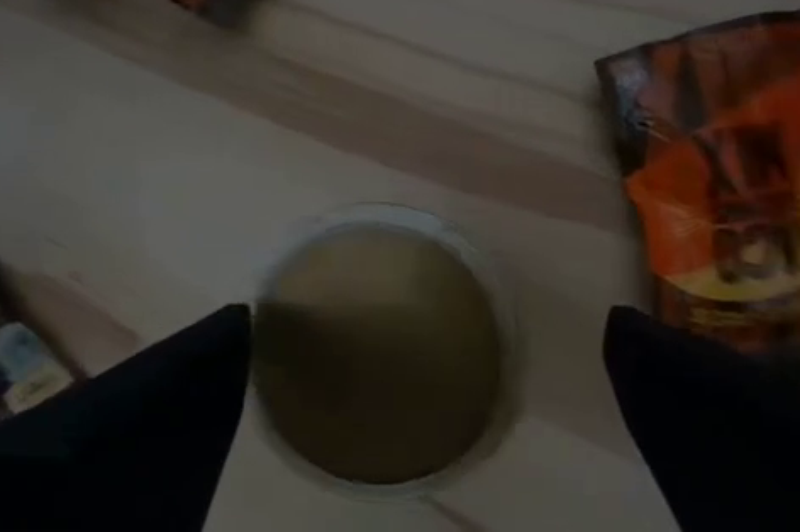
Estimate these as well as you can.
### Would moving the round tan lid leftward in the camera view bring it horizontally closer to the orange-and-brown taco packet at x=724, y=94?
no

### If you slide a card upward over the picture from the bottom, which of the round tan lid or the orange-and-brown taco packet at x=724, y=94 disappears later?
the orange-and-brown taco packet

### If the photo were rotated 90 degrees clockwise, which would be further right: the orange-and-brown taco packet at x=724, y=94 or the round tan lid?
the orange-and-brown taco packet

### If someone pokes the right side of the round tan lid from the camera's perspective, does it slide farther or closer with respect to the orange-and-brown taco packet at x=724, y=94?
farther

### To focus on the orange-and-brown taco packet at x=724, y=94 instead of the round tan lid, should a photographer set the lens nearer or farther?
farther

